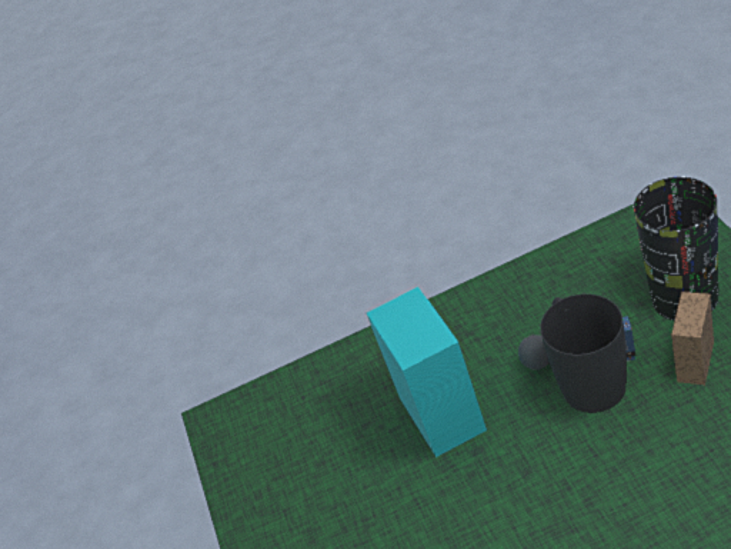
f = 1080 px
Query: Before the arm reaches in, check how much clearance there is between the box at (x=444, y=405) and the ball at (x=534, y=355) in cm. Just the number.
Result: 7.5
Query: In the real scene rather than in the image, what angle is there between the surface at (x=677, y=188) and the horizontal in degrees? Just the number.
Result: 88
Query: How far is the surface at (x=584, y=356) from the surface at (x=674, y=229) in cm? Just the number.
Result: 23.3
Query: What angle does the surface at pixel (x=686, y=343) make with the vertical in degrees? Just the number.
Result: 1
